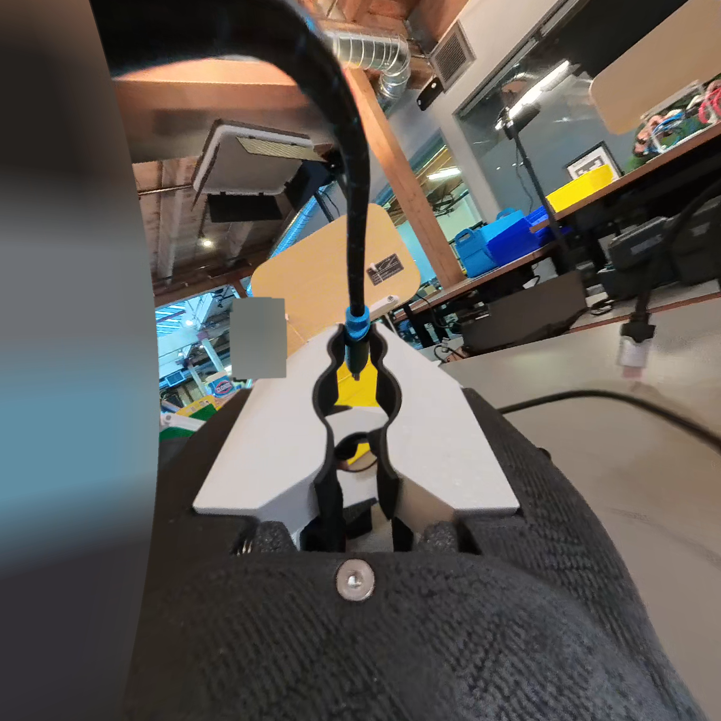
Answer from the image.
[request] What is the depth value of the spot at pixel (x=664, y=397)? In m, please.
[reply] Approximately 0.242 m
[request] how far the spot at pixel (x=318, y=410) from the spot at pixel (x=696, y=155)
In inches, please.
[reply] Approximately 71.0 in
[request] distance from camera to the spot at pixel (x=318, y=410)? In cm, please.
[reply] Approximately 8.9 cm
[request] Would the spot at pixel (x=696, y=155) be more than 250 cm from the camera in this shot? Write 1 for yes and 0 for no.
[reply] 0
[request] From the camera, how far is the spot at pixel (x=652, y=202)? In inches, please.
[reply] Approximately 53.3 in
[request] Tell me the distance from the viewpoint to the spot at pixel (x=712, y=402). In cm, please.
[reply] Approximately 21.5 cm
